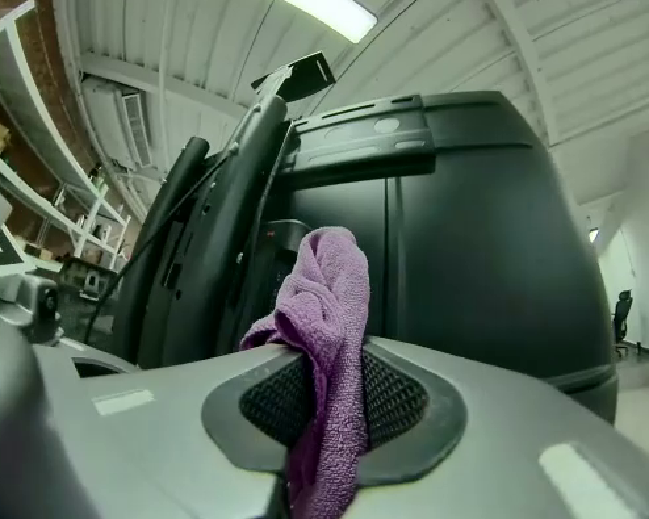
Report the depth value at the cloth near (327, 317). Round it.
Approx. 10 centimetres.
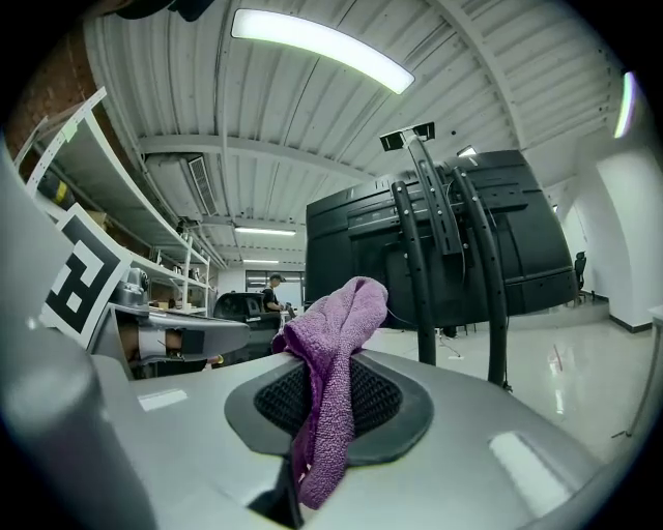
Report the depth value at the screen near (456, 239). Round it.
Approx. 40 centimetres.
